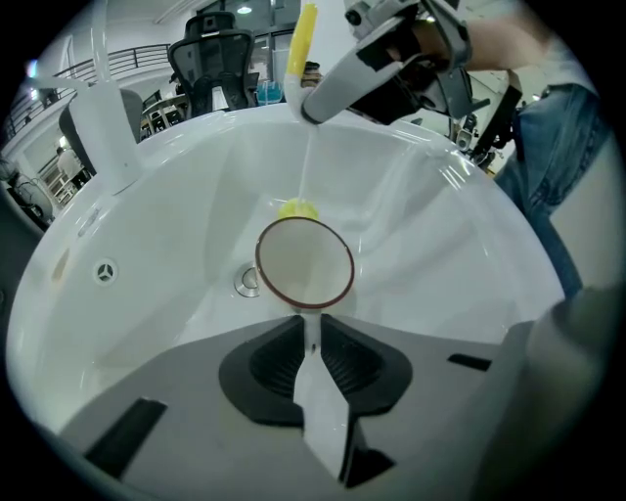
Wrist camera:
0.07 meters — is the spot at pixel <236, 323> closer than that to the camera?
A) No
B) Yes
A) No

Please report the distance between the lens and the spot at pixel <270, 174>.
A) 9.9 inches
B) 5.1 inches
A) 9.9 inches

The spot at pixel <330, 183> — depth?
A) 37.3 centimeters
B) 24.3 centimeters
B) 24.3 centimeters

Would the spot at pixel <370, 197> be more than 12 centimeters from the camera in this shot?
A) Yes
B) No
A) Yes

